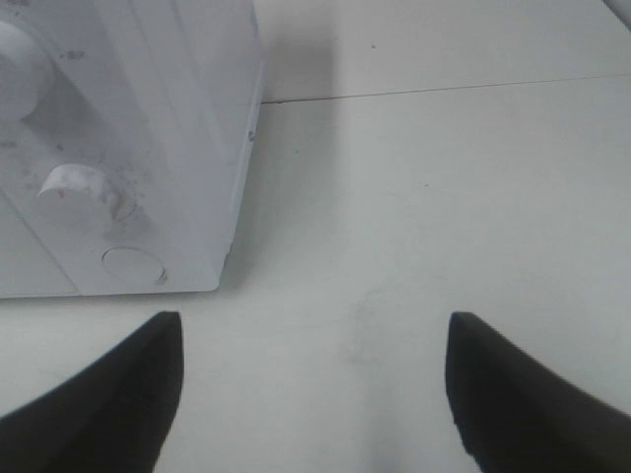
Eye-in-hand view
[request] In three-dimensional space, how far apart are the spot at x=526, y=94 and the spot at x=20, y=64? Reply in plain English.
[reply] Just about 17.0 inches.
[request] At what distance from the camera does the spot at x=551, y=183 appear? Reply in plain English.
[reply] Around 15.1 inches.
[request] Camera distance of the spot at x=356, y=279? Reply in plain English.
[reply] I'd estimate 13.1 inches.
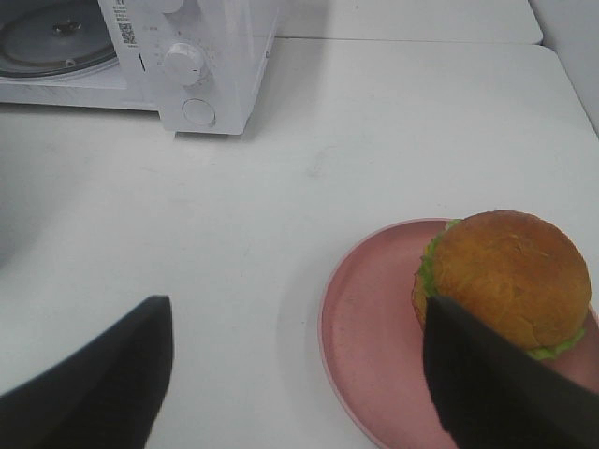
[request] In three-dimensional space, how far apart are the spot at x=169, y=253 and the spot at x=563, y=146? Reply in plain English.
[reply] Just about 17.3 inches.
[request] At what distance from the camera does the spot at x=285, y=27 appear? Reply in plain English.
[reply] Around 28.7 inches.
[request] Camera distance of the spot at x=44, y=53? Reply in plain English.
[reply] I'd estimate 23.1 inches.
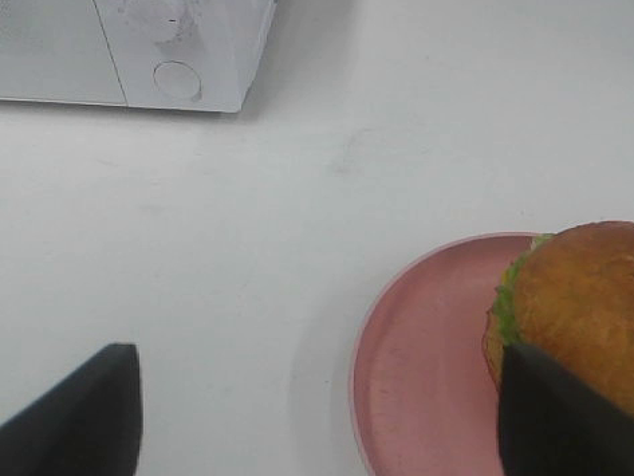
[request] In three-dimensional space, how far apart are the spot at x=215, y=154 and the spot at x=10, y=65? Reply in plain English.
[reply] Just about 6.8 inches.
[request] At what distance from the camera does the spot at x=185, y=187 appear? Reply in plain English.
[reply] Around 19.7 inches.
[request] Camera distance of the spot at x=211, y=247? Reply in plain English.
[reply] I'd estimate 18.1 inches.
